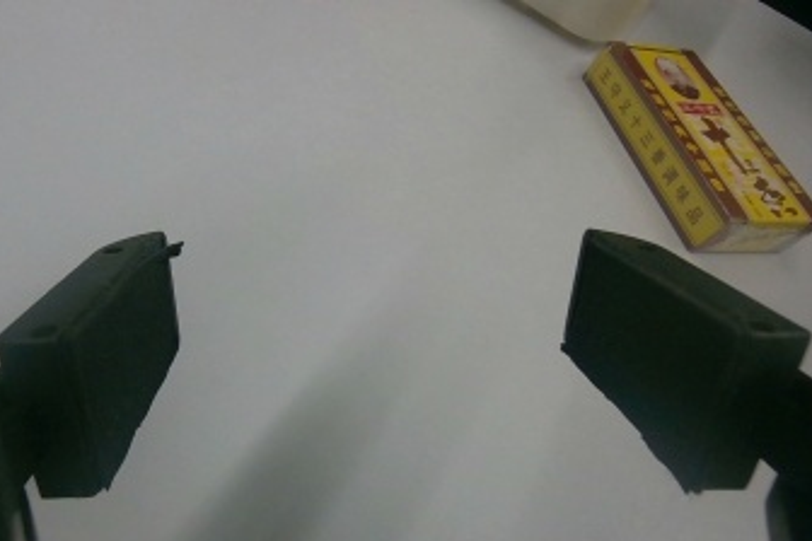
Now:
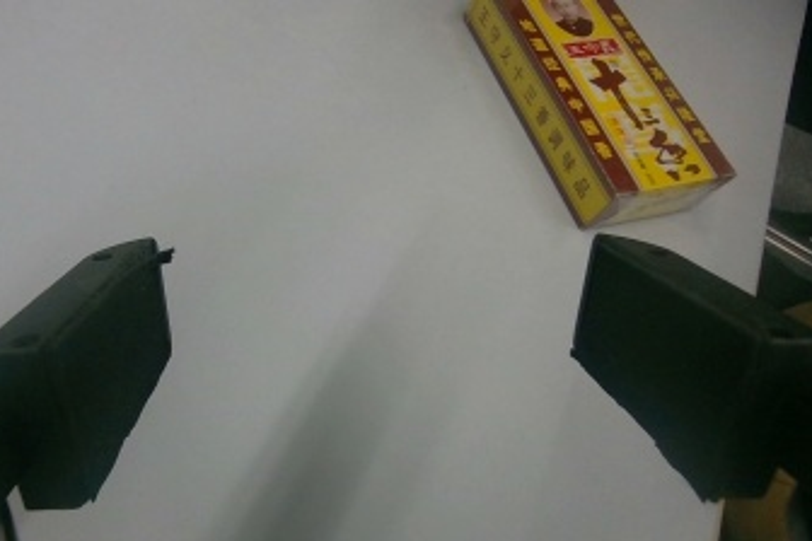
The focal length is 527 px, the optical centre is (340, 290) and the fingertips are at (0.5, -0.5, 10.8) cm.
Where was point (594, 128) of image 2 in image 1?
[708, 167]
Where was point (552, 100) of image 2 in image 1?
[670, 142]
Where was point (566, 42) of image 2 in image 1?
[679, 101]
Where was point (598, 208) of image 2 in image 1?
[709, 233]
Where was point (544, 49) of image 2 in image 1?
[662, 103]
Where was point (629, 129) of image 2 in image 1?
[736, 173]
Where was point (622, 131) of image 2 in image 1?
[731, 174]
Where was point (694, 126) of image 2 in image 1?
[789, 180]
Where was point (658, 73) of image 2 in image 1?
[755, 136]
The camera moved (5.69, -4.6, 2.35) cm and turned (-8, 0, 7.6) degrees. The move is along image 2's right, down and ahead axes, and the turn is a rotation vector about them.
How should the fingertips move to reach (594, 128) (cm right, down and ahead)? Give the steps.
Match in image 1: (708, 167)
Lens distortion: small
Without the rotation = (708, 167) rotated by (8, 0, -7.6) degrees = (701, 35)
Shift in x = 701 - 594 = 107 px
Pixels from centre = 701 - 340 = 361 px
Depth = (focal length * move right - pixels from centre * move ahead) / shift = (527 * 5.69 - 361 * 2.35) / 107 = (2998.63 - 848.35) / 107 = 2150.28 / 107 = 20.1 cm
Right of the camera ≈ 9.8 cm
Down from the camera ≈ -6.3 cm
From the fingertips = (right, down, depth) - fingertips = (9.8, -6.3, 20.1) - (0.5, -0.5, 10.8) = (9.3, -5.8, 9.3) cm
If I closed now, would that point be between the fingertips? no
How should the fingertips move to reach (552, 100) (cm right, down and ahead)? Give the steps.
Match in image 1: (670, 142)
Lens distortion: small
Without the rotation = (670, 142) rotated by (8, 0, -7.6) degrees = (660, 13)
Shift in x = 660 - 552 = 108 px
Pixels from centre = 660 - 340 = 320 px
Depth = (focal length * move right - pixels from centre * move ahead) / shift = (527 * 5.69 - 320 * 2.35) / 108 = (2998.63 - 752) / 108 = 2246.63 / 108 = 20.8 cm
Right of the camera = (x - centre x) * depth / focal length = (552 - 340) * 20.8 / 527 = 8.4 cm
Down from the camera = (y - centre y) * depth / focal length = (100 - 290) * 20.8 / 527 = -7.5 cm
From the fingertips = (right, down, depth) - fingertips = (8.4, -7.5, 20.8) - (0.5, -0.5, 10.8) = (7.9, -7.0, 10.0) cm
If I closed now, would that point be between the fingertips? no
